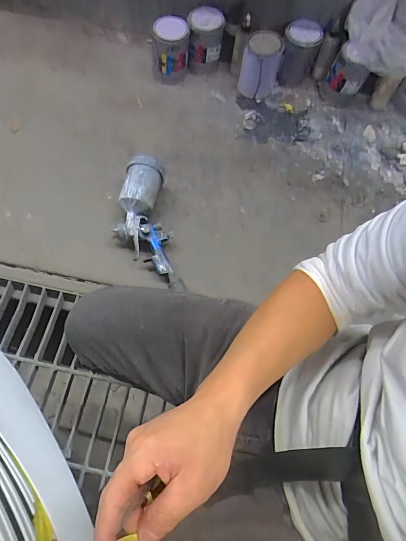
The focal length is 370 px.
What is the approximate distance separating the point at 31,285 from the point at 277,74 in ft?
2.947

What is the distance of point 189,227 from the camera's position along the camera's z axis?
95.7cm

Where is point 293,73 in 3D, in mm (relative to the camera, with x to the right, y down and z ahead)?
(257, -568, 1143)

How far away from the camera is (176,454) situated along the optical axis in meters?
0.251

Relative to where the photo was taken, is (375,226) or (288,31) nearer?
(375,226)

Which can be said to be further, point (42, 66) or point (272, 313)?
point (42, 66)

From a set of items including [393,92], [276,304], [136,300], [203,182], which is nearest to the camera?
[276,304]

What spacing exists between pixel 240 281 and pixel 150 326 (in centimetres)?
40.2

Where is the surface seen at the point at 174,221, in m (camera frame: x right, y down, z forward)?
(-0.077, -0.122, 0.943)

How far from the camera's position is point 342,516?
0.367m

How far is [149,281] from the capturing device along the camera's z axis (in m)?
0.877

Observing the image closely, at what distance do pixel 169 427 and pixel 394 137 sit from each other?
115.1 cm

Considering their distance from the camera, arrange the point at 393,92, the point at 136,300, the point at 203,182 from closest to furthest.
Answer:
the point at 136,300 < the point at 203,182 < the point at 393,92

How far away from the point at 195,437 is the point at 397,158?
1073mm

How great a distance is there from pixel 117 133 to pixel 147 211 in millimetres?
302

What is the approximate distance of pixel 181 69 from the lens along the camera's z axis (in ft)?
3.775

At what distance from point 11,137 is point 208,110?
0.608 metres

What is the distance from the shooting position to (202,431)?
26.8 centimetres

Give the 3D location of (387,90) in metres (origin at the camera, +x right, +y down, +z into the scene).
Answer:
(0.522, -0.509, 1.144)

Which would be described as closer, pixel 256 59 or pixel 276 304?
pixel 276 304

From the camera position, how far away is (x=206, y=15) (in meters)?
1.063

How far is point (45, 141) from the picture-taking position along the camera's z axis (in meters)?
1.083

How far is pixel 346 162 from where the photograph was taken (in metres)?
1.071
